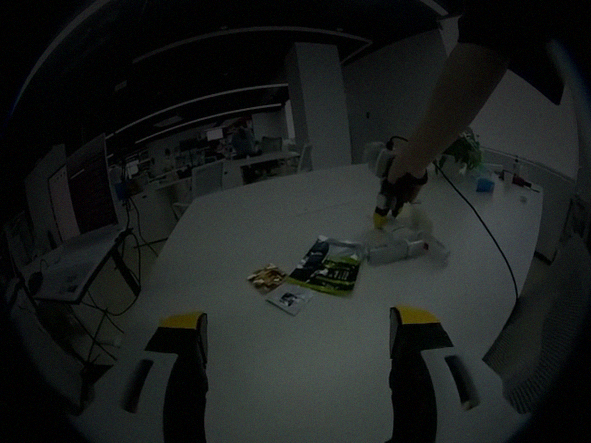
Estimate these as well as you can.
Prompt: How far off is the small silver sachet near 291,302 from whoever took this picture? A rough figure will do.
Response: 29 centimeters.

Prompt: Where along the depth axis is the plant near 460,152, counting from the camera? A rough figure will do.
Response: 67 centimeters.

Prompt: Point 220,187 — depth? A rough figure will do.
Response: 186 centimeters.

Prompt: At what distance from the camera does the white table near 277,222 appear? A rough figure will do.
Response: 57 centimeters.

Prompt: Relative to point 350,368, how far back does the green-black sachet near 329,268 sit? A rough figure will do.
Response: 17 centimeters.

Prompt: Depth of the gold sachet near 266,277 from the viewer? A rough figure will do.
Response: 35 centimeters.

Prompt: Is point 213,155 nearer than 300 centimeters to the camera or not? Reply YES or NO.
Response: NO.

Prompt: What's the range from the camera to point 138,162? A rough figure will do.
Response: 411 centimeters.

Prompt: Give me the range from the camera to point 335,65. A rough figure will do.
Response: 241 centimeters.

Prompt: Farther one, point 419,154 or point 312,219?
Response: Point 312,219.

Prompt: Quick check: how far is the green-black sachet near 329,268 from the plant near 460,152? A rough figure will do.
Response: 91 centimeters.

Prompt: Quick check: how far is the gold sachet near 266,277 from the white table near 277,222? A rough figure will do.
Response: 24 centimeters.

